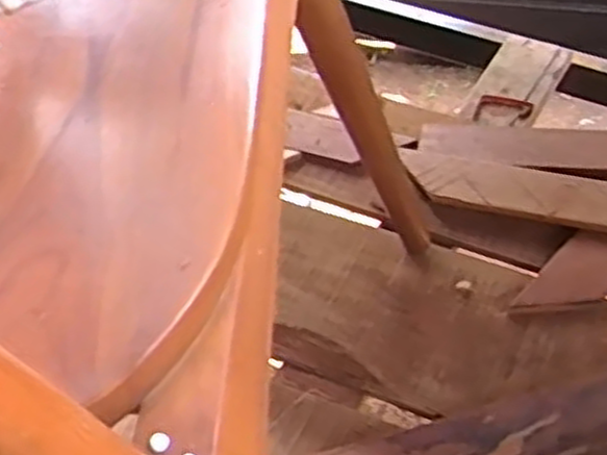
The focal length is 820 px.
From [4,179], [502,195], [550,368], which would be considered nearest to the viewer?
[4,179]

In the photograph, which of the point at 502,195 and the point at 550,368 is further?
the point at 502,195

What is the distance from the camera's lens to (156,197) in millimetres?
371

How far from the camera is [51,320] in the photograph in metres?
0.32

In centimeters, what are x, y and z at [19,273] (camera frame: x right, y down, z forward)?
(-11.7, 1.9, 34.4)

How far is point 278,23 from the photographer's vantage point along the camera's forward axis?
19.69 inches

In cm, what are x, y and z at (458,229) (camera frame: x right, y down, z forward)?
(17.1, 0.2, 89.8)

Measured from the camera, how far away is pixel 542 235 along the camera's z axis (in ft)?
2.87

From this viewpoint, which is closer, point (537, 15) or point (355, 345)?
point (355, 345)

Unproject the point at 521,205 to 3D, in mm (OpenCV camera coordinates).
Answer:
(234, -24, 875)

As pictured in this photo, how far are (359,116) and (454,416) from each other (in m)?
0.30

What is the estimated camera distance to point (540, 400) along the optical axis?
751mm

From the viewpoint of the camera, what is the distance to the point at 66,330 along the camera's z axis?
0.32 meters

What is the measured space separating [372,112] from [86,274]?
0.50 metres

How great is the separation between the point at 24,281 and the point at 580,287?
2.045 feet

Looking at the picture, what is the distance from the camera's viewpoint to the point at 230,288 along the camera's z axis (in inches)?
13.94

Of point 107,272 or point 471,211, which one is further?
point 471,211

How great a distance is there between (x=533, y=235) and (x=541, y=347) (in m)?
0.14

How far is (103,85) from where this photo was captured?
0.43 m

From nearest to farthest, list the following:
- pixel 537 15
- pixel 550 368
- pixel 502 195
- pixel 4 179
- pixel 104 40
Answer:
pixel 4 179 < pixel 104 40 < pixel 550 368 < pixel 502 195 < pixel 537 15

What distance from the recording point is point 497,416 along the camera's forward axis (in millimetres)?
738

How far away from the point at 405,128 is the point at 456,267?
0.711 feet

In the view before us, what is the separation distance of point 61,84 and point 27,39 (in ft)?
0.13
